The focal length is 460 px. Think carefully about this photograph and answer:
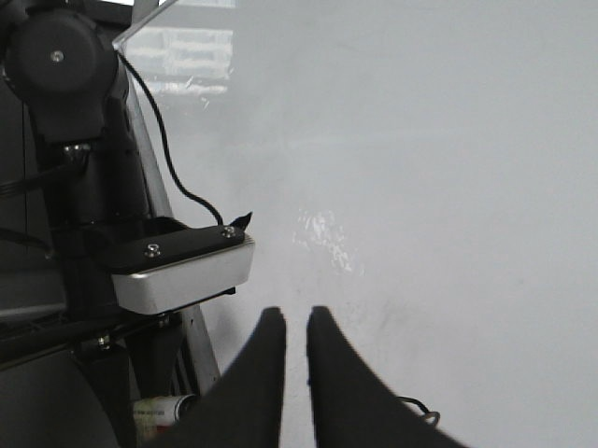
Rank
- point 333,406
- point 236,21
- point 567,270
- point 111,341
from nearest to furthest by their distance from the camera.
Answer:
point 333,406
point 111,341
point 567,270
point 236,21

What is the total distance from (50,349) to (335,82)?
38.6cm

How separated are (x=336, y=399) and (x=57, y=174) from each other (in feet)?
0.72

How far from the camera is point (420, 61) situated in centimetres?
46.1

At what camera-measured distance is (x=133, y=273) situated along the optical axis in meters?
0.20

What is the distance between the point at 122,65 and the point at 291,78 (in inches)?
11.27

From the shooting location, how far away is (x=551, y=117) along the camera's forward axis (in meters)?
0.37

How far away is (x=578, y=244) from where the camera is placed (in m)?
0.32

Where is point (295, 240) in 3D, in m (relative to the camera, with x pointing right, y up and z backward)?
(-0.007, -0.025, -0.435)

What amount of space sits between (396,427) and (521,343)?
11.15 inches

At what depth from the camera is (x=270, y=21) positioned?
0.62 metres

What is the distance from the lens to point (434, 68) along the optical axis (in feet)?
1.47

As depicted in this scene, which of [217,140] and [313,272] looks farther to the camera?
[217,140]

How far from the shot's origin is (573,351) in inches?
11.60

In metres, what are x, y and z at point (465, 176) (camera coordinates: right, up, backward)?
(0.136, 0.031, -0.382)

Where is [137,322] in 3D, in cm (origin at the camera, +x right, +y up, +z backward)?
(-9.4, -6.1, -26.1)

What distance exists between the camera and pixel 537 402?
292mm

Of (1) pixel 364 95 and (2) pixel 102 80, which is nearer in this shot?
(2) pixel 102 80

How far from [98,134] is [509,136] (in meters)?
0.31

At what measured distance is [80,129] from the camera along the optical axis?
249 mm

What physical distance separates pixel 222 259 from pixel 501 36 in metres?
0.35

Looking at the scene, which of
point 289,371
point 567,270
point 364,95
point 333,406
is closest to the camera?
point 333,406

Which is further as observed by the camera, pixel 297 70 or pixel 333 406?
pixel 297 70
